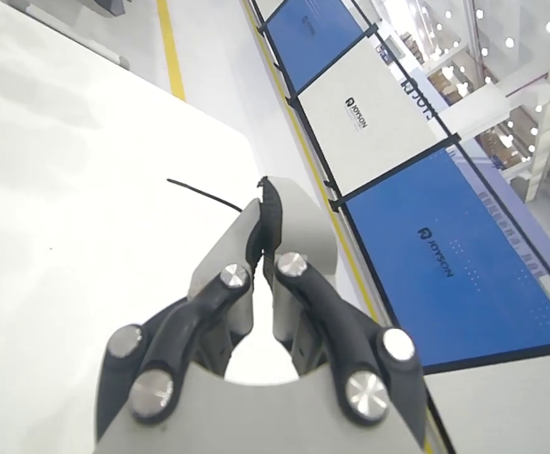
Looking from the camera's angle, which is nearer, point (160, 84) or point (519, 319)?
point (160, 84)

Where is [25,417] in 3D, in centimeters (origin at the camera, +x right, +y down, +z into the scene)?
(-18.8, 14.3, 21.8)

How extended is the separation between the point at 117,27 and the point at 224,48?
1.07m

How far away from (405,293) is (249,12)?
141.65 inches

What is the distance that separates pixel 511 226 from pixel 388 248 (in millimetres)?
782

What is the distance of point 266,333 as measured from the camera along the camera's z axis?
44.7 centimetres

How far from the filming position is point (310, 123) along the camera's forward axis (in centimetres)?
282.5

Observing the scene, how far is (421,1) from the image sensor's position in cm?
476.2

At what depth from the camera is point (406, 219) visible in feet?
7.32

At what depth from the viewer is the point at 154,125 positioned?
1.459ft

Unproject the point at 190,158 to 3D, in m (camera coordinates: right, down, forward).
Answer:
(-0.145, -0.122, 0.481)

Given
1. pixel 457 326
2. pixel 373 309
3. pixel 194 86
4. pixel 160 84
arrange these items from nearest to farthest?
pixel 160 84
pixel 194 86
pixel 457 326
pixel 373 309

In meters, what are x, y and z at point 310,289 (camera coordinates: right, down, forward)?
(0.011, 0.017, 0.083)

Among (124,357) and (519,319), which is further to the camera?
(519,319)

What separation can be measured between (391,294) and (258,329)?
6.806 feet

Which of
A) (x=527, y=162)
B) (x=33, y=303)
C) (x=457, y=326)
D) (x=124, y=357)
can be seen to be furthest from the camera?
(x=527, y=162)

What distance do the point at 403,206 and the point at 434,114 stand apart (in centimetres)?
75.0

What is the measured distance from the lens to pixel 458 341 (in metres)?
1.93

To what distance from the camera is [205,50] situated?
6.532ft

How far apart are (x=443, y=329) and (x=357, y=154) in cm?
150.2

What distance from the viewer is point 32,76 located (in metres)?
0.32

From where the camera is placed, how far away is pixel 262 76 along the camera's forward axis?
2.62 metres

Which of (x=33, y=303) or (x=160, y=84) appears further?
(x=160, y=84)
